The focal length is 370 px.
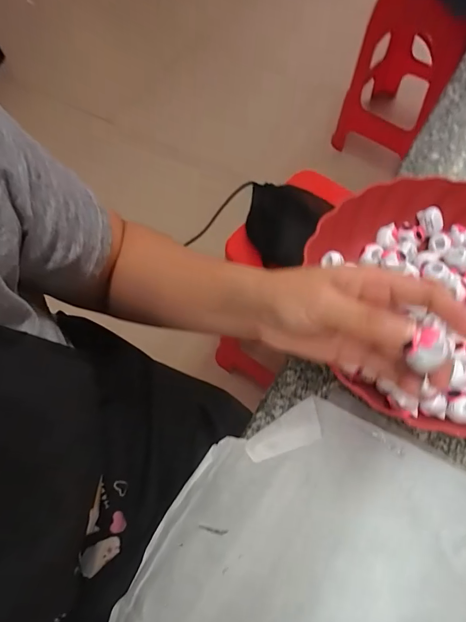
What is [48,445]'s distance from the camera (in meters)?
0.229

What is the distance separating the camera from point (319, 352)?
23.6 cm

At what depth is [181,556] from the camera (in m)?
0.251

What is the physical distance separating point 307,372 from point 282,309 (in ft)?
0.393

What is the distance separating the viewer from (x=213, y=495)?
10.62 inches

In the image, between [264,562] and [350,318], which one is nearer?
[350,318]

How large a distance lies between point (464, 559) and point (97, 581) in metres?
0.293

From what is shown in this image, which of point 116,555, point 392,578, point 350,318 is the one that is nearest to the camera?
point 350,318

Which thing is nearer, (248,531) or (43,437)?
(43,437)

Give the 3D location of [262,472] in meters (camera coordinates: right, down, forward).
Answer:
(0.024, 0.131, 0.270)

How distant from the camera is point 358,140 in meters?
1.680

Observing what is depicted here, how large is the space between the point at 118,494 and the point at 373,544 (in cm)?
21.3

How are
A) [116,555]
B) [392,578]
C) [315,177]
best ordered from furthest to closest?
[315,177], [116,555], [392,578]

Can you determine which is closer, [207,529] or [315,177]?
[207,529]

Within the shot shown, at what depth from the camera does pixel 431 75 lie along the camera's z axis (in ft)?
5.622

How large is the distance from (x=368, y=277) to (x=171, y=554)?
9.44 inches

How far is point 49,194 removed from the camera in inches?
9.99

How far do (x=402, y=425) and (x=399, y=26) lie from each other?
1.480 metres

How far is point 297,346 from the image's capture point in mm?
241

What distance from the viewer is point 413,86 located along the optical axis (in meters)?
1.786

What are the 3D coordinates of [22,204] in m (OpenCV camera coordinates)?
(-0.105, -0.049, 0.224)

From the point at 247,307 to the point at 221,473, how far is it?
0.137 meters

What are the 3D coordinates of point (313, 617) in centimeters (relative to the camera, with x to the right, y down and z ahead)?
(5.7, 21.7, 21.6)
